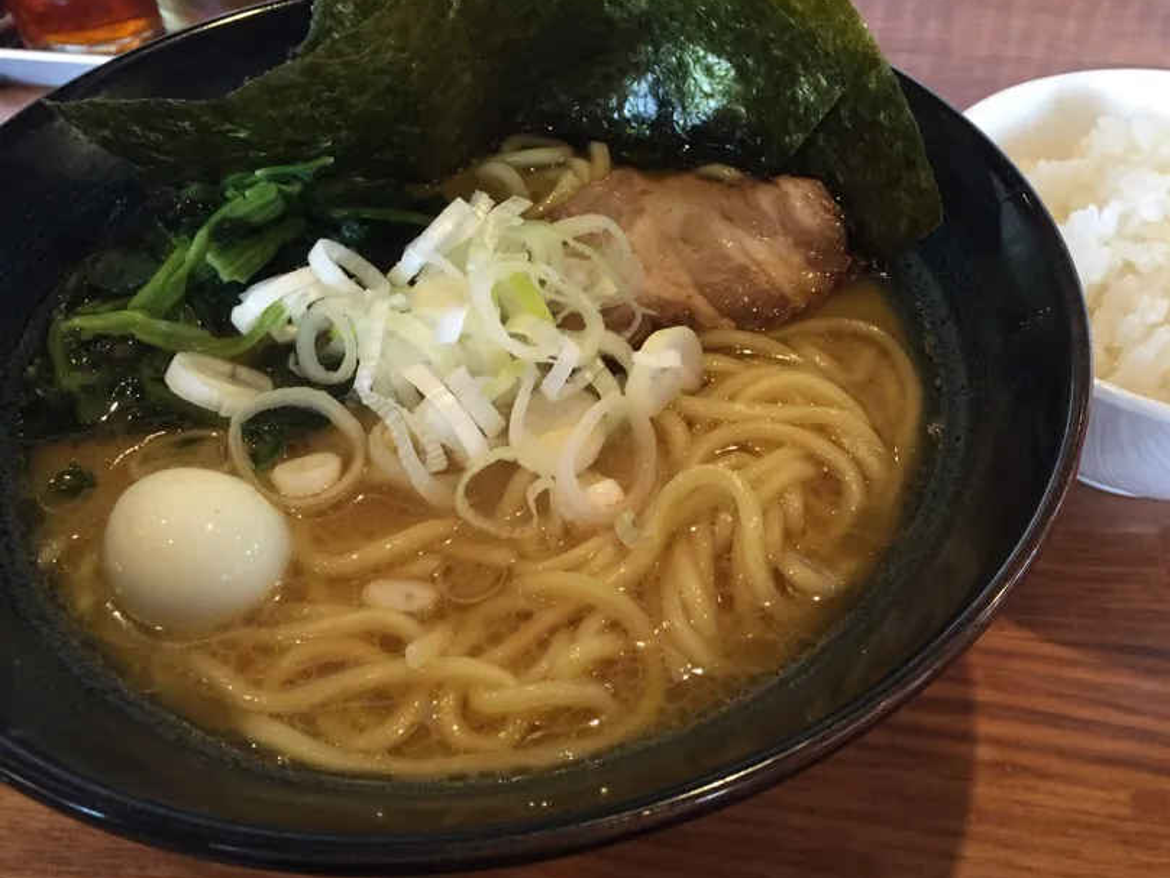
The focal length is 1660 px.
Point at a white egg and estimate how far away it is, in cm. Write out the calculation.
Location: (193, 548)
Opposite edges: (103, 558), (290, 539)
Size in the image = √((290 − 103)² + (558 − 539)²) = 188 px
True size ≈ 3.2 cm
Depth = focal length × true size / size in the image = 1660 × 3.2 / 188 = 28.3 cm
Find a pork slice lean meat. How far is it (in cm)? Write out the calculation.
Location: (724, 244)
Opposite edges: (559, 212), (846, 270)
Size in the image = √((846 − 559)² + (270 − 212)²) = 293 px
True size ≈ 5.9 cm
Depth = focal length × true size / size in the image = 1660 × 5.9 / 293 = 33.4 cm
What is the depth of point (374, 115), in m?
0.325
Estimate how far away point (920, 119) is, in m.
0.320
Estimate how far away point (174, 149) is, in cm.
31.8
